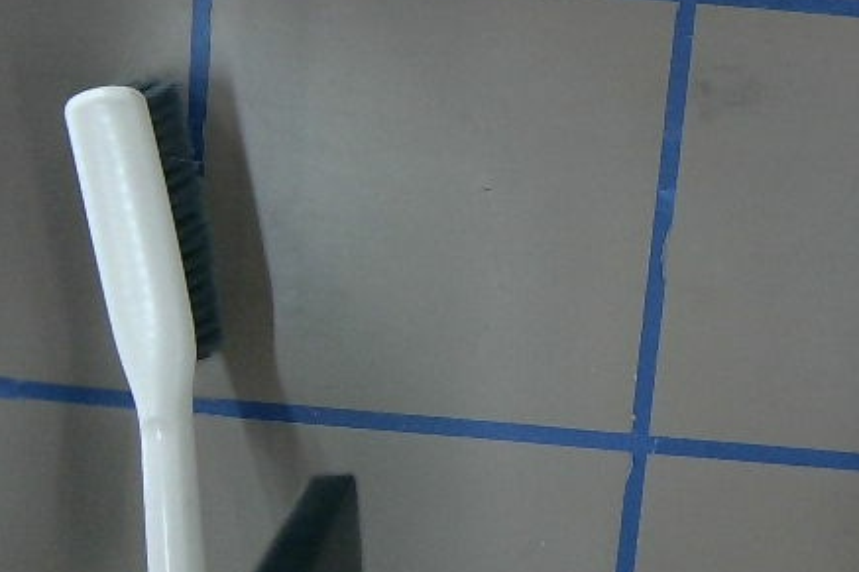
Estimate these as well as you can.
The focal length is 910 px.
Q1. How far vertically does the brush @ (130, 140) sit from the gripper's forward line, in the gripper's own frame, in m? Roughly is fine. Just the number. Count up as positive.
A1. 0.04

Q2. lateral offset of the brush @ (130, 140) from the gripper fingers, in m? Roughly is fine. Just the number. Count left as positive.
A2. 0.21

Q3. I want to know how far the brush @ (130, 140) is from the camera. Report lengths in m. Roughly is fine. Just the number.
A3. 0.41

